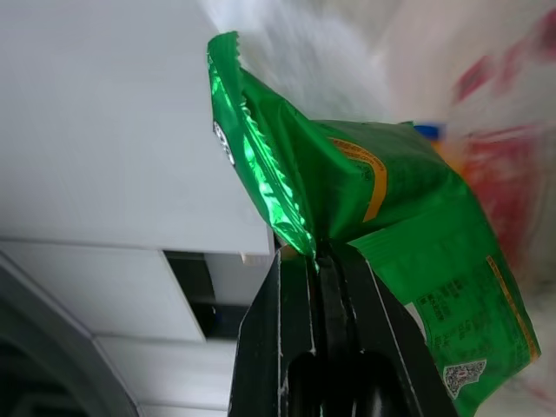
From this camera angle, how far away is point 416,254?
0.386 feet

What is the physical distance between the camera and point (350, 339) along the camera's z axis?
0.063 meters

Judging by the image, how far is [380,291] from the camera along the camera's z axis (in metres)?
0.072

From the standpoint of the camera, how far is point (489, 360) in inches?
4.78

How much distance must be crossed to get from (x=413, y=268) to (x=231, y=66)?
0.284ft

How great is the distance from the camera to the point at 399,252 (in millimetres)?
115

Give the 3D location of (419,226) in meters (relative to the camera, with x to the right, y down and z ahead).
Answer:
(0.052, 0.006, 0.120)

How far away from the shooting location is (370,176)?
0.101 meters

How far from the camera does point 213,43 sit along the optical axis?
0.093 meters

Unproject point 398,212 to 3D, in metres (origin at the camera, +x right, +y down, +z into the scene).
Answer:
(0.043, 0.001, 0.116)

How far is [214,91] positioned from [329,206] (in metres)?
0.043

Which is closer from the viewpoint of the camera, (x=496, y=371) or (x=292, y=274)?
(x=292, y=274)

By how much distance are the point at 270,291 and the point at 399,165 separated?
69mm

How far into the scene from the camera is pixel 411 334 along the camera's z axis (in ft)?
0.213

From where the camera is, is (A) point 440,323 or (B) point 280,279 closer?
(B) point 280,279

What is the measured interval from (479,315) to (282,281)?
3.52 inches

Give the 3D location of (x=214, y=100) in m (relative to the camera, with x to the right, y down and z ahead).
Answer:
(-0.016, -0.029, 0.092)

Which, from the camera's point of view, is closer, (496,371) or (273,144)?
(273,144)

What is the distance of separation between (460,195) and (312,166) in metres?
0.079

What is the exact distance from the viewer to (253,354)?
2.38 inches
